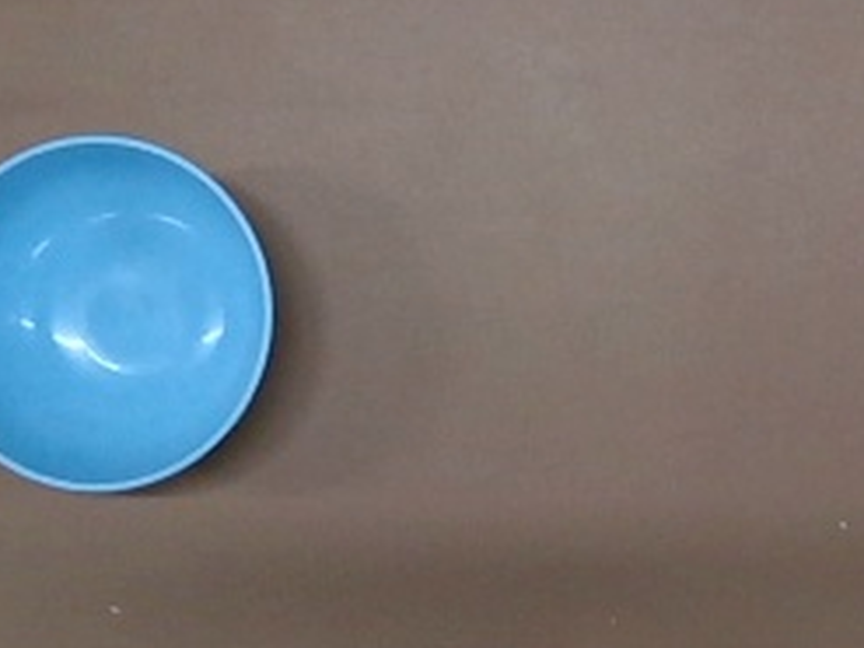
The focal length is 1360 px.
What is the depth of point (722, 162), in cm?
55.8
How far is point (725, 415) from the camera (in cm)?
55.5
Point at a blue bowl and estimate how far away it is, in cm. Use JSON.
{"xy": [92, 309], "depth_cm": 55.1}
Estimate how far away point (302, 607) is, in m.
0.56
